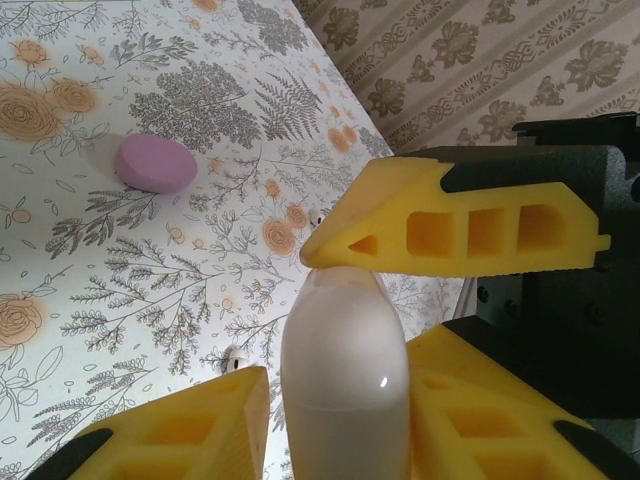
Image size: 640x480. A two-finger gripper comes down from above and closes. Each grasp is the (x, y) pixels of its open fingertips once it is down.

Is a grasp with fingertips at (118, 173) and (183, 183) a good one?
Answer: No

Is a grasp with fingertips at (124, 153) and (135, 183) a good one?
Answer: No

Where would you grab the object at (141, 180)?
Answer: [[137, 123], [159, 220]]

